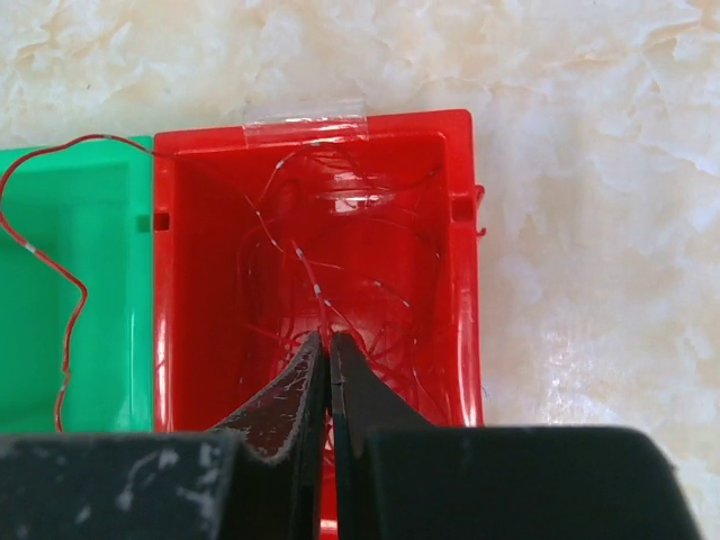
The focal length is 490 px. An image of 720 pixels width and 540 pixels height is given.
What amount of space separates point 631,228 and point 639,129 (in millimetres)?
46

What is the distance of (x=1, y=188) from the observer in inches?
8.43

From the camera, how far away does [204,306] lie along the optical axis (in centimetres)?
19.8

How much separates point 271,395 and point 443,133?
0.366 feet

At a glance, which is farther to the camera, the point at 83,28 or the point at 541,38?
the point at 83,28

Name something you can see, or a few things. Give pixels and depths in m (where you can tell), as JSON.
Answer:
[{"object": "red bin", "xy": [465, 281], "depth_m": 0.164}, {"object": "red cable", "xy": [322, 302]}]

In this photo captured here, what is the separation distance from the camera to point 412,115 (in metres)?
0.17

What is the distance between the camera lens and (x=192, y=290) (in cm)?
19.0

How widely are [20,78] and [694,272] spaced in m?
0.39

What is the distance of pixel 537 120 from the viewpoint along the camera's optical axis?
237 mm

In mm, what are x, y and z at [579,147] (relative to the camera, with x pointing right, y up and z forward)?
(104, 58, 233)

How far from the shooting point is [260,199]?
0.746 feet

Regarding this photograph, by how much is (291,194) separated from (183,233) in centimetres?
6.6

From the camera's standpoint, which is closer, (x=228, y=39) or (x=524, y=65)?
(x=524, y=65)

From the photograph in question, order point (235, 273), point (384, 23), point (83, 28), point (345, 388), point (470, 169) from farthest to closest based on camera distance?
1. point (83, 28)
2. point (384, 23)
3. point (235, 273)
4. point (470, 169)
5. point (345, 388)

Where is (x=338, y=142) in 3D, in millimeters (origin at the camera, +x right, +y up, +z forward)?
(-8, 45, 173)

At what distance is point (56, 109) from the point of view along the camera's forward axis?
0.28 m

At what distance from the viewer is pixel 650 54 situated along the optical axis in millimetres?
229
